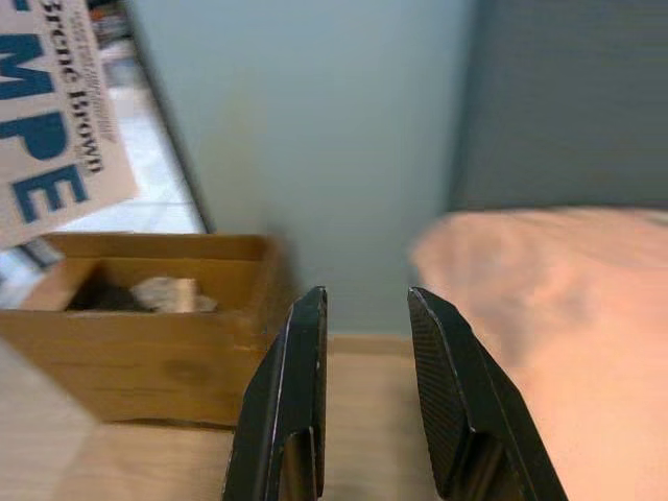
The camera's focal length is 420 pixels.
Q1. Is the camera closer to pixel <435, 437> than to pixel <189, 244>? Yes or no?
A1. Yes

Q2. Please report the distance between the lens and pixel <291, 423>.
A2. 67 millimetres

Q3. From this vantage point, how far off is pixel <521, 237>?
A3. 429 millimetres

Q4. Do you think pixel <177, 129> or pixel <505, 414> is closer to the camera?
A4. Pixel <505, 414>

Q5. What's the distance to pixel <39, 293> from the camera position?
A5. 761 millimetres

